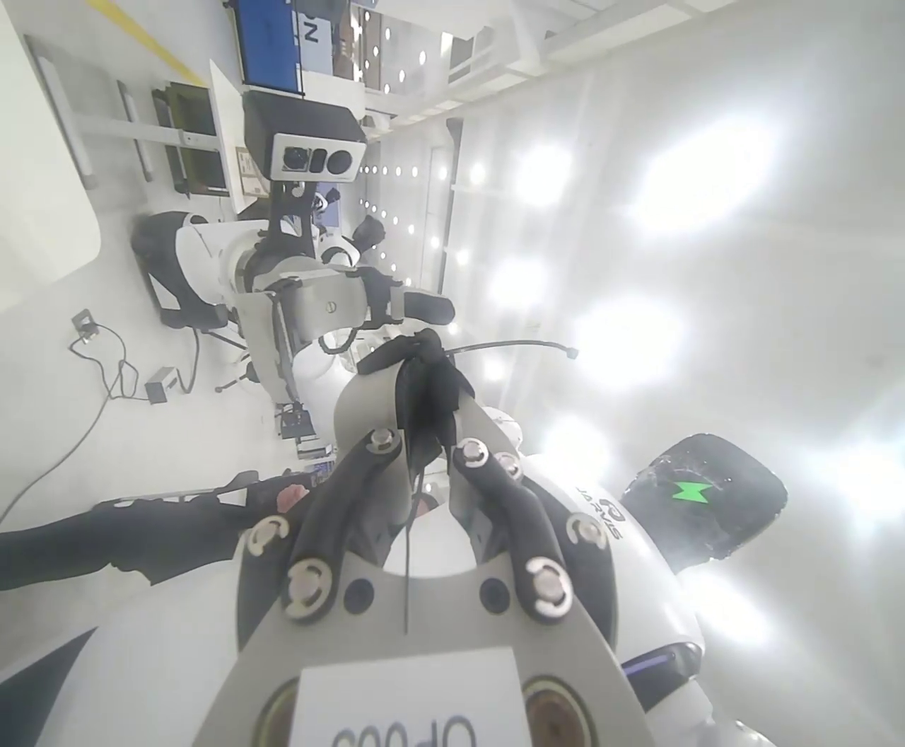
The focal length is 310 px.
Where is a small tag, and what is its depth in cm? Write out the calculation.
Pixel: (463, 699)
Edges: (298, 697), (522, 697)
Size in pixels = 522 - 298 = 224 px
Physical size ~ 3.3 cm
Depth = focal length * physical size / size in pixels = 310 * 3.3 / 224 = 4.6 cm
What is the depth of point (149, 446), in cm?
173.2
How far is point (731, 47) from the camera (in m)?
2.954
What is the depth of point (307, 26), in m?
4.166
